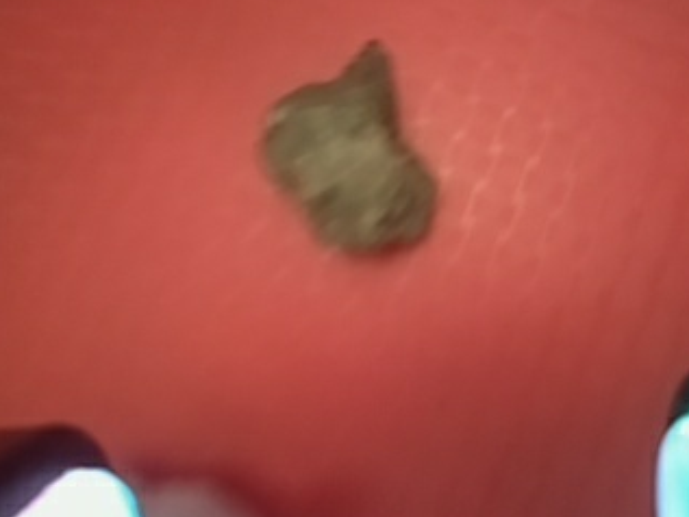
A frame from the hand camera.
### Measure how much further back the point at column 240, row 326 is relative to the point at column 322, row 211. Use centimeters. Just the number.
2.7

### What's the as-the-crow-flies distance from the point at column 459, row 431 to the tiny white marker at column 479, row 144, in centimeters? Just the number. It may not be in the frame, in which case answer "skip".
skip

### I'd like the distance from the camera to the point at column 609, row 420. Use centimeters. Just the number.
14.6

